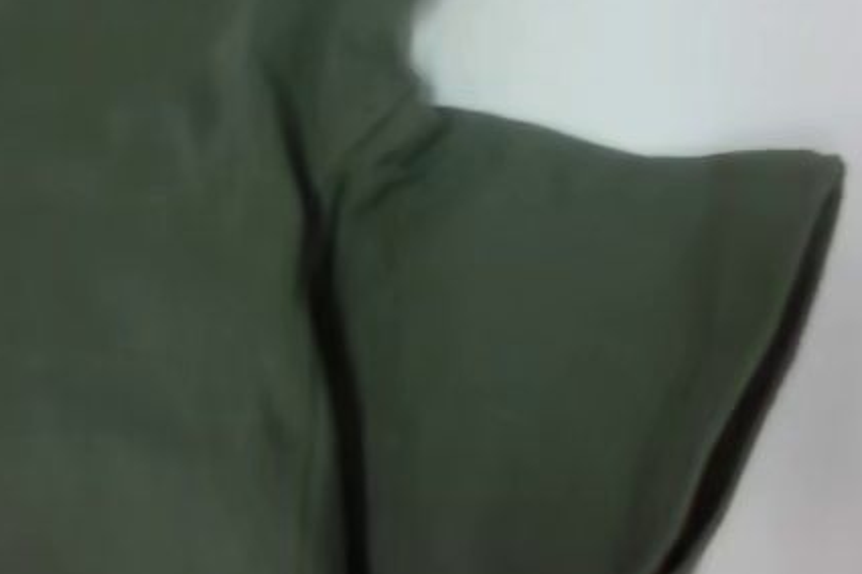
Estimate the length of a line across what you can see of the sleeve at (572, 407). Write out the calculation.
Real size ≈ 7.0 cm
Edges: (357, 382), (757, 429)
Apparent size = √((757 - 357)² + (429 - 382)²) = 403 px
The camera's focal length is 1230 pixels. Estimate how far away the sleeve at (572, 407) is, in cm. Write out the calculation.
Depth = focal length · real size / apparent size = 1230 · 7.0 / 403 = 21.4 cm
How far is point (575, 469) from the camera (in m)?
0.214
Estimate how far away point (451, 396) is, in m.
0.224
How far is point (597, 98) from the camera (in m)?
0.239
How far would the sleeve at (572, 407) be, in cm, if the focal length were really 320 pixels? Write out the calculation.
Depth = focal length · real size / apparent size = 320 · 7.0 / 403 = 5.6 cm
